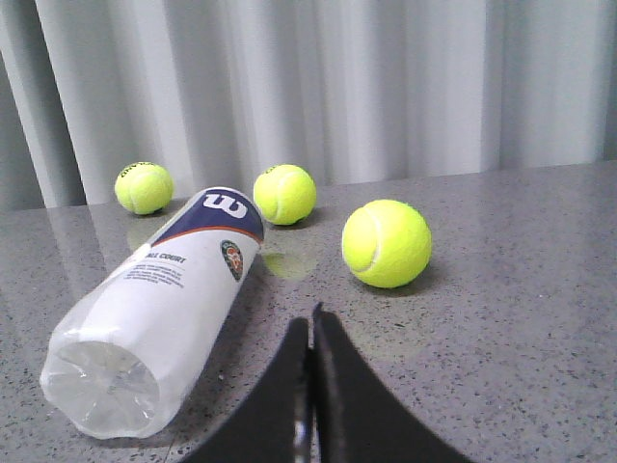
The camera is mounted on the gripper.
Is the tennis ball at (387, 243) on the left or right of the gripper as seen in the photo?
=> Right
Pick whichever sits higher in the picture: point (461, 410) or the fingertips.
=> The fingertips
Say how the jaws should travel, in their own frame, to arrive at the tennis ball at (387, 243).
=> 52 mm right; 60 mm down; 206 mm forward
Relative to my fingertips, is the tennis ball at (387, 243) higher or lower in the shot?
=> Higher
